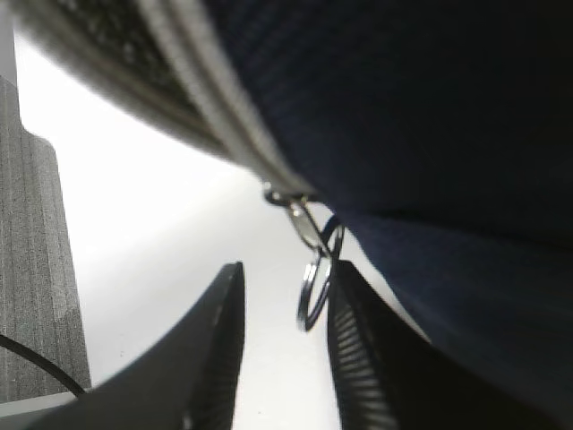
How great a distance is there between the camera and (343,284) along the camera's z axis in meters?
0.101

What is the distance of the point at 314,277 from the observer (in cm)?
18.1

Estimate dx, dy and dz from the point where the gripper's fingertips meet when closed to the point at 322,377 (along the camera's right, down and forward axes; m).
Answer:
(0.014, 0.040, 0.039)

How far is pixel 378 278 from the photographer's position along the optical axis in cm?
16.9

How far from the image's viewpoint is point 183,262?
0.211m

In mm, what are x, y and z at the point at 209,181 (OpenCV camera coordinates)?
(-42, -9, 231)

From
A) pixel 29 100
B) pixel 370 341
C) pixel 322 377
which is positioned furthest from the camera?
pixel 29 100

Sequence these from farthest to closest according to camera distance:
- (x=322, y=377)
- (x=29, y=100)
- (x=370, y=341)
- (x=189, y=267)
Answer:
(x=29, y=100), (x=189, y=267), (x=322, y=377), (x=370, y=341)

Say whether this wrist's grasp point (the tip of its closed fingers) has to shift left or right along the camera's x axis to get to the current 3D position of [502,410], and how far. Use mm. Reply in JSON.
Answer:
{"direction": "right", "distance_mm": 29}

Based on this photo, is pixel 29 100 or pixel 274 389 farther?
pixel 29 100

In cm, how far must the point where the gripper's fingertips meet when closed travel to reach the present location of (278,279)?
6.7

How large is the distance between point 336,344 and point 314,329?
2.65 inches

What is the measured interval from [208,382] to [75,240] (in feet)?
0.680

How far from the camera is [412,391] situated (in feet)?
0.210

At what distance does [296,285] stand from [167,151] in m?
0.121

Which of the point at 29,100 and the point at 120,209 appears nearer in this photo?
the point at 120,209

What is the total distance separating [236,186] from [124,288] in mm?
74

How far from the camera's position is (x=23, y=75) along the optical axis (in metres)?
0.373

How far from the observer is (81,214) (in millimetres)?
257

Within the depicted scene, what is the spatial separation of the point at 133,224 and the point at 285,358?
116 millimetres

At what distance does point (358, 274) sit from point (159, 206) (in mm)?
156

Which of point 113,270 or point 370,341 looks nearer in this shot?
point 370,341

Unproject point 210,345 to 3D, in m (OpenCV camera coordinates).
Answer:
(-0.014, 0.026, 0.078)

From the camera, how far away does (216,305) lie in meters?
0.092

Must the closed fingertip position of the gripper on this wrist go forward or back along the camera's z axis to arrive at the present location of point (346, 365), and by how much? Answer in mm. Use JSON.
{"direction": "back", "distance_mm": 27}

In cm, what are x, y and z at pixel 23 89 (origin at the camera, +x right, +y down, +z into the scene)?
(-21.6, -8.9, 36.1)

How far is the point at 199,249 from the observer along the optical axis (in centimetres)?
21.1
